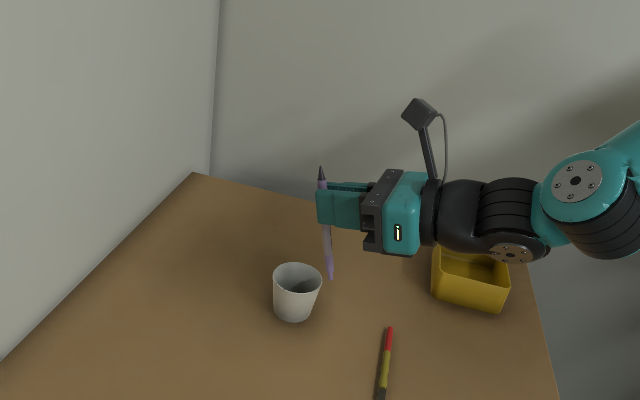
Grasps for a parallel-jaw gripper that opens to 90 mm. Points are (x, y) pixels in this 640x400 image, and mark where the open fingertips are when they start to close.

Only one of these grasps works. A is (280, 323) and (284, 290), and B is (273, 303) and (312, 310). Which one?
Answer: A

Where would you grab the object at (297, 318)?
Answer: [[261, 302], [323, 311]]

